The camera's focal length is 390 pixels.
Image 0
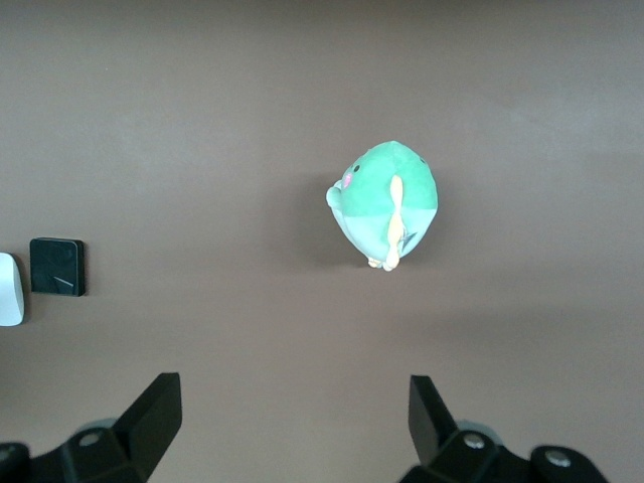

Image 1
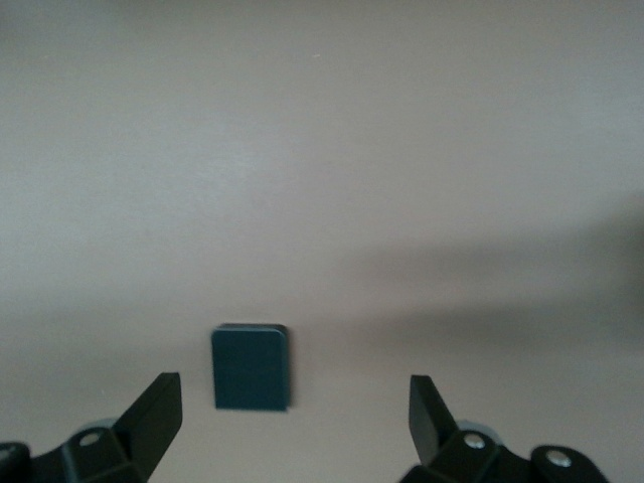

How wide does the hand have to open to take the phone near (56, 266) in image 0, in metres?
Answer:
0.079 meters.
